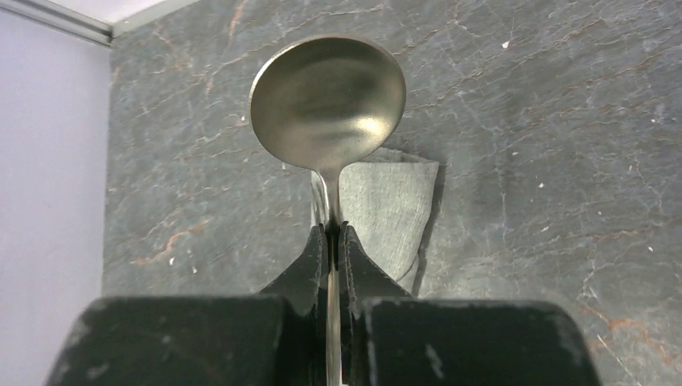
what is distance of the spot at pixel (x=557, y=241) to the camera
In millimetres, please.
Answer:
Around 212 millimetres.
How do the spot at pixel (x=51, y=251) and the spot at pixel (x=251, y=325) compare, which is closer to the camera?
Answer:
The spot at pixel (x=251, y=325).
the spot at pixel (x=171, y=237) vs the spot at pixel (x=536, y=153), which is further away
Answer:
The spot at pixel (x=171, y=237).
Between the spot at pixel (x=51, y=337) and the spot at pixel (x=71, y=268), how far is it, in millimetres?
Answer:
Around 108 millimetres.
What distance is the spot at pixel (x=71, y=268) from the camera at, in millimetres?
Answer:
Around 564 millimetres.
